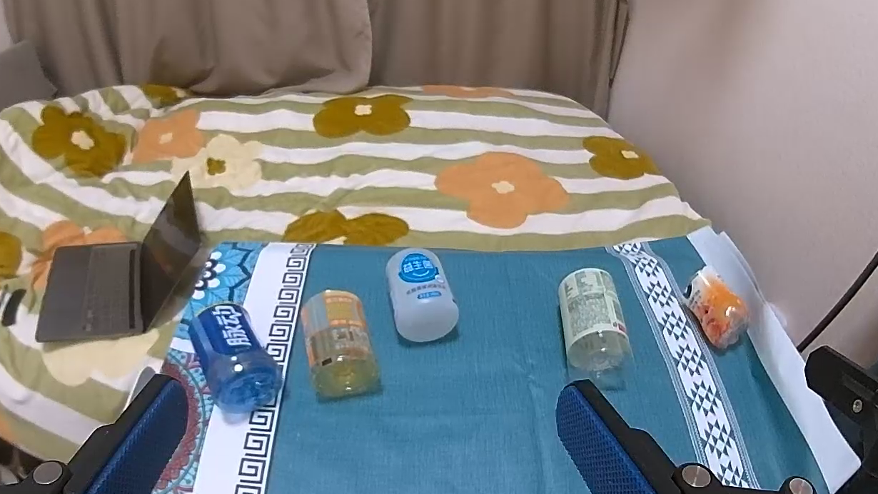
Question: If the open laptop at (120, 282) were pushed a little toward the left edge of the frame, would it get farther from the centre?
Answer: yes

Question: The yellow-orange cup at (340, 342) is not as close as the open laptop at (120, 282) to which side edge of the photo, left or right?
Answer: left

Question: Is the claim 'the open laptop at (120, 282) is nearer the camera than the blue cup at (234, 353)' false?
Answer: yes

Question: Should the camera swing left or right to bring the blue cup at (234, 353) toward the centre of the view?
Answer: left

